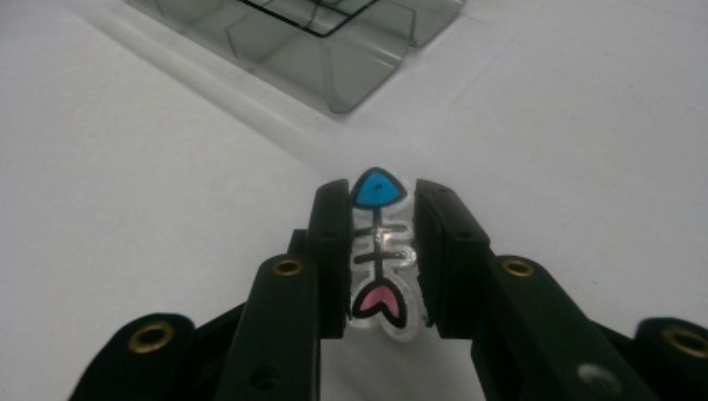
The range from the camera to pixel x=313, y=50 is 129mm.
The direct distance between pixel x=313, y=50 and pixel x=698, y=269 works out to 150mm.
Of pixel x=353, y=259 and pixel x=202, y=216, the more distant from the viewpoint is pixel x=202, y=216.
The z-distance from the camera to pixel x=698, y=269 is 120mm.
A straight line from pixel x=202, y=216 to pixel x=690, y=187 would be 186mm long.
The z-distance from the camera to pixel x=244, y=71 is 184mm.
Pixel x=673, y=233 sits 127mm from the camera.
